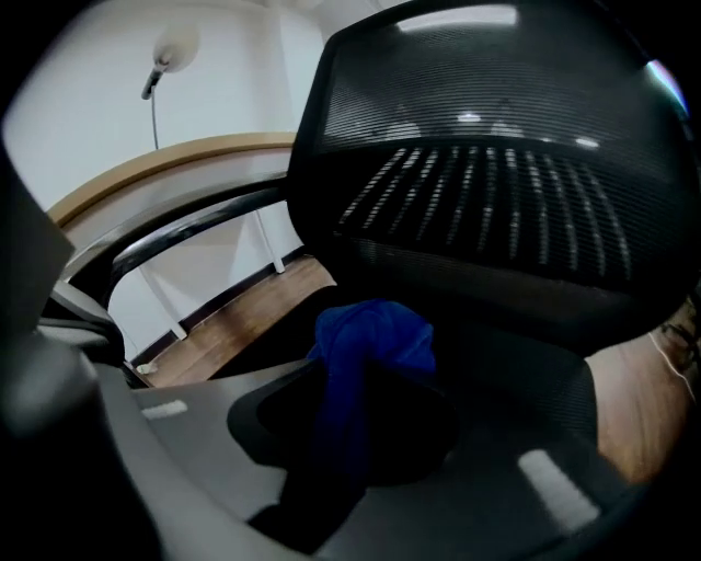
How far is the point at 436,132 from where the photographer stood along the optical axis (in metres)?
0.117

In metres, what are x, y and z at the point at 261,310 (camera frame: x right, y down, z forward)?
(-0.582, 0.229, 1.026)

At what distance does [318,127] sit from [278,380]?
27.3 centimetres

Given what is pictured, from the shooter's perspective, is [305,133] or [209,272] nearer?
[305,133]

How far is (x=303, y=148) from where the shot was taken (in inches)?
7.50

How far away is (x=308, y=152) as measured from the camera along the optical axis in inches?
7.43

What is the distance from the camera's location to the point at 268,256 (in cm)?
136.2

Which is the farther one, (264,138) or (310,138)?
(264,138)

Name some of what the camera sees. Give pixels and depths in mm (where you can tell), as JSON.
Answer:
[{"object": "seat", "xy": [526, 363]}, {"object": "mesh backrest", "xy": [493, 165]}, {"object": "cloth", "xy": [372, 334], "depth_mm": 103}]

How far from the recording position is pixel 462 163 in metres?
0.117

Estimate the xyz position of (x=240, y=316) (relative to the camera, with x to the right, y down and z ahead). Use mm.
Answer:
(-733, 270, 998)

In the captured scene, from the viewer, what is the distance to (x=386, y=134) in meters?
0.142

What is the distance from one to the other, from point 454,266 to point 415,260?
0.045 meters

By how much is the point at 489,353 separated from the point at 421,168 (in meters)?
0.227

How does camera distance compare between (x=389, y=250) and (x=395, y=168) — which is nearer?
(x=395, y=168)

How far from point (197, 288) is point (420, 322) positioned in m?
1.390

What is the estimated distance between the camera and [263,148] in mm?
259

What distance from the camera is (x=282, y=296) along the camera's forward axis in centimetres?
113.3
